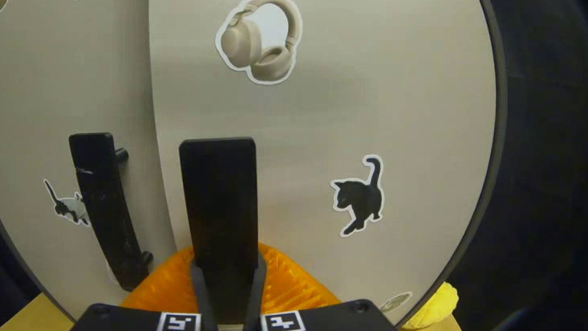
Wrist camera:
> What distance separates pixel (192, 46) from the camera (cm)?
Approximately 10cm.
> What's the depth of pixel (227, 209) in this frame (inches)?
Around 4in.
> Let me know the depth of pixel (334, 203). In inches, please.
It's about 6in away.
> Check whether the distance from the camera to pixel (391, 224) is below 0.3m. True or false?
True
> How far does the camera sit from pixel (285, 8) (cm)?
The camera is 11cm from pixel (285, 8).
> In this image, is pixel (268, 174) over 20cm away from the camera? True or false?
False
